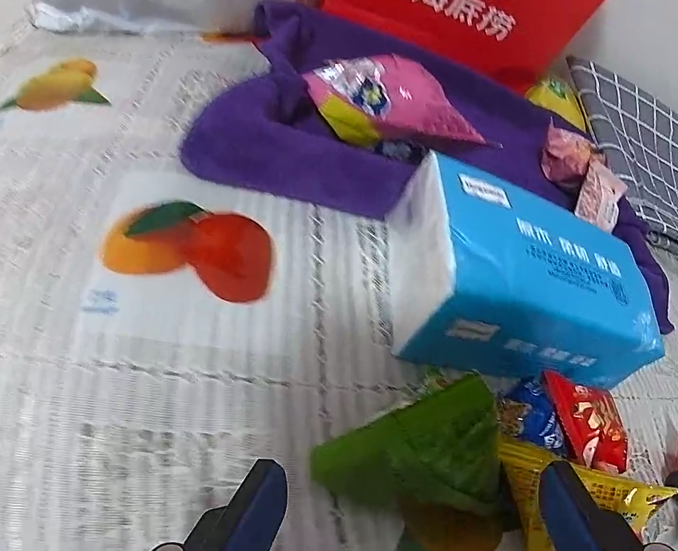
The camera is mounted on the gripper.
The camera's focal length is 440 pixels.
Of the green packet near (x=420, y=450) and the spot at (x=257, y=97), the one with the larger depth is the spot at (x=257, y=97).
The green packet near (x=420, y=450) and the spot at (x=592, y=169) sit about 29 cm from each other.
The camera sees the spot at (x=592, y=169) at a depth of 30 cm.
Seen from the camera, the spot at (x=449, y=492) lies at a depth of 13 cm.
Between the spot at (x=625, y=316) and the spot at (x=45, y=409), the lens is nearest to the spot at (x=45, y=409).
